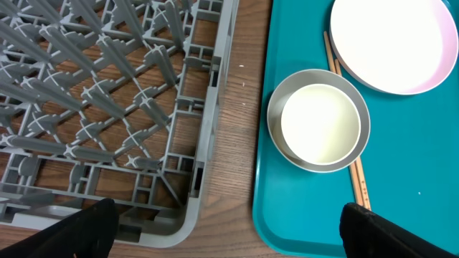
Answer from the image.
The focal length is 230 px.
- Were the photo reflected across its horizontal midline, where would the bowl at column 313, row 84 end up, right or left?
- right
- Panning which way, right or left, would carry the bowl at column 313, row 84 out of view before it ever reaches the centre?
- left
